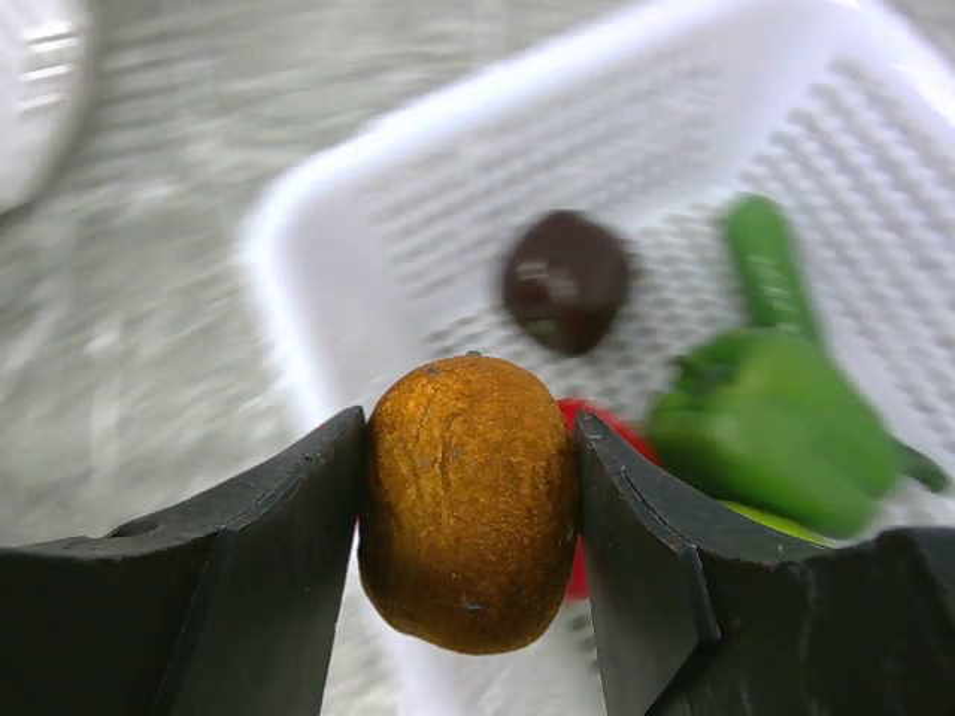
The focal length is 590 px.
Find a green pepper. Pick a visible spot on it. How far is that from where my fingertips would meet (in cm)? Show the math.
Where the fingertips would meet: pixel (468, 428), depth ≈ 14.9 cm
Green pepper: pixel (761, 424), depth ≈ 21.3 cm
Forward = object depth - fingertip depth = 21.3 - 14.9 = 6.4 cm
Right of the fingertips ≈ 10.5 cm
Down from the fingertips ≈ 0.7 cm
Total distance = √(forward² + right² + down²) = √(6.4² + 10.5² + 0.7²) = 12.3 cm
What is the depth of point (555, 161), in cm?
25.6
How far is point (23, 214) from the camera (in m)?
0.349
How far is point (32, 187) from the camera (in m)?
0.344
